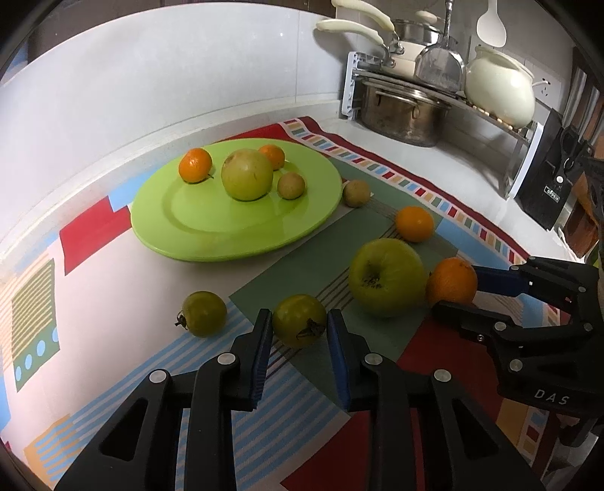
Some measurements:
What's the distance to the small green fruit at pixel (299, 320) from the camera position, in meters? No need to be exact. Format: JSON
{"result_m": 0.11}

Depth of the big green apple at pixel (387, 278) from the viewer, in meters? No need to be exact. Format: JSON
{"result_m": 0.12}

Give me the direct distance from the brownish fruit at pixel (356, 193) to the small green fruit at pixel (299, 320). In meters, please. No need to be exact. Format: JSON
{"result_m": 0.15}

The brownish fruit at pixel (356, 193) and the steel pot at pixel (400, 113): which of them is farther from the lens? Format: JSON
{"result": "steel pot"}

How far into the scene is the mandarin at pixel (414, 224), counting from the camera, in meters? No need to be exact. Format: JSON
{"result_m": 0.18}

